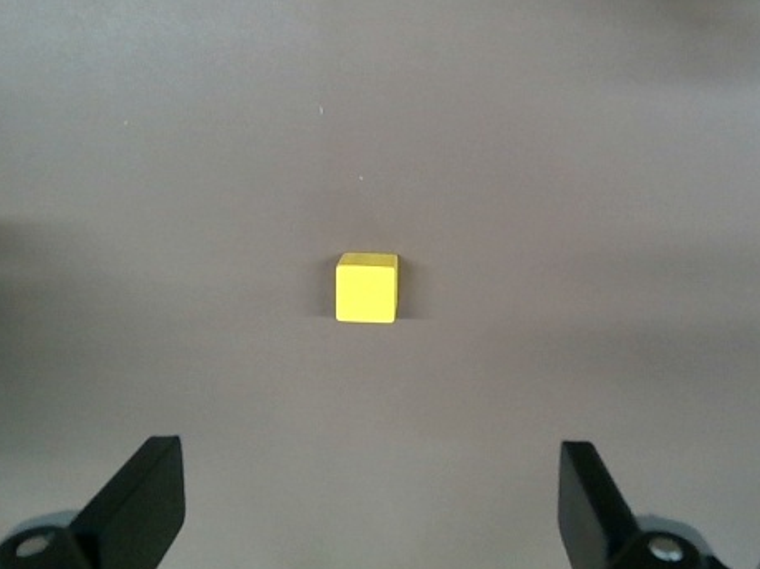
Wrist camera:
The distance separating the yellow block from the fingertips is 37.3 cm.
